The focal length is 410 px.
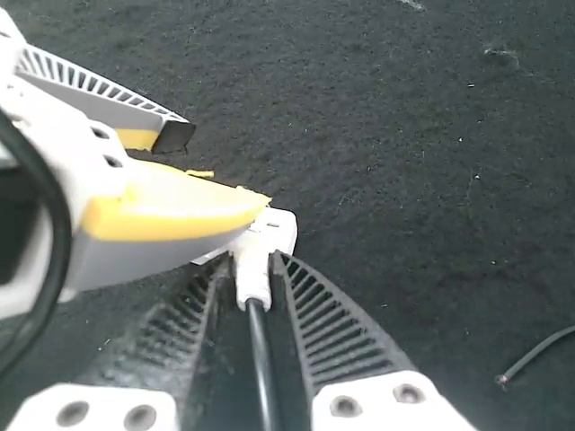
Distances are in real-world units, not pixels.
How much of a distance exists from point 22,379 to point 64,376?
18 mm

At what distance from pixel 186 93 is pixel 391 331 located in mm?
172

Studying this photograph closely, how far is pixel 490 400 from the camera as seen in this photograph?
163mm

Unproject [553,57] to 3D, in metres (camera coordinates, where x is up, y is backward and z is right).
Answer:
(0.089, -0.238, 0.159)

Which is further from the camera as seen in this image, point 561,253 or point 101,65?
point 101,65

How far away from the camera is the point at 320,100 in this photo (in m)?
0.23

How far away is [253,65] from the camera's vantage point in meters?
0.25

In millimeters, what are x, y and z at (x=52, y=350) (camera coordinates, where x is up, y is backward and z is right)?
(-63, -182, -102)

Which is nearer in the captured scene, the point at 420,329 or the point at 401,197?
the point at 420,329

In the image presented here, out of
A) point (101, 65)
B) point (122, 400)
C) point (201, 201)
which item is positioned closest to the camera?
point (122, 400)

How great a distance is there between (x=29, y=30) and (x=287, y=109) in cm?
18.9

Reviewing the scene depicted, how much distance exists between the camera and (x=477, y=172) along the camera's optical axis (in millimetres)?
208

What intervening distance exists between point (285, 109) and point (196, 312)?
157 millimetres

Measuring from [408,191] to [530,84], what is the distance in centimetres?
10.1

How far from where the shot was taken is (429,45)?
248 mm

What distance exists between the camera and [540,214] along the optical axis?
196 millimetres

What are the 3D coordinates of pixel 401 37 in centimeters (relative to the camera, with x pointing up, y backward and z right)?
(10.6, -25.2, 7.3)

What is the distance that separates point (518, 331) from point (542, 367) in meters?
0.02

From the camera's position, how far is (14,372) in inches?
6.97

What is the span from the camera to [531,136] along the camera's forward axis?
21.5cm

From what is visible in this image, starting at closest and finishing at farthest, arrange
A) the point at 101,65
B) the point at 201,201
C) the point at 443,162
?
the point at 201,201 < the point at 443,162 < the point at 101,65

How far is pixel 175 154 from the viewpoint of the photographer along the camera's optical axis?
22.2cm

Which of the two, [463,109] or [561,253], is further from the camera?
[463,109]
